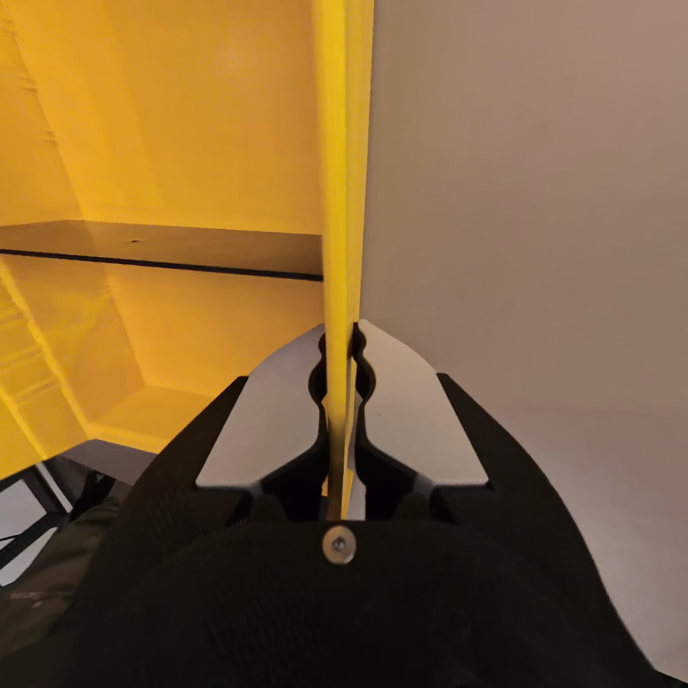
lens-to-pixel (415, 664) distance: 38 mm
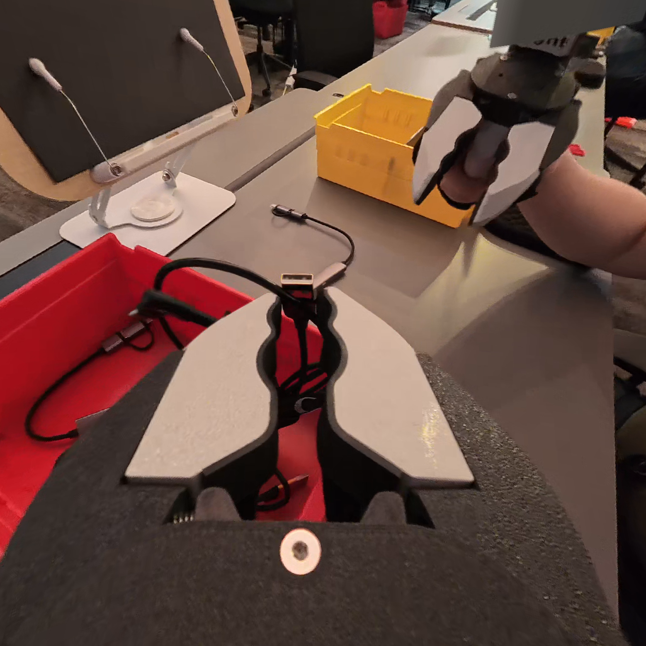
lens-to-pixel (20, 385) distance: 284 mm
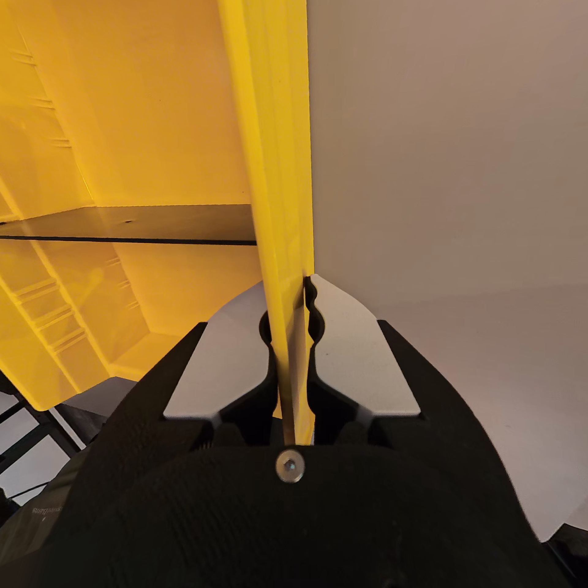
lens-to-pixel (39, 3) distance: 142 mm
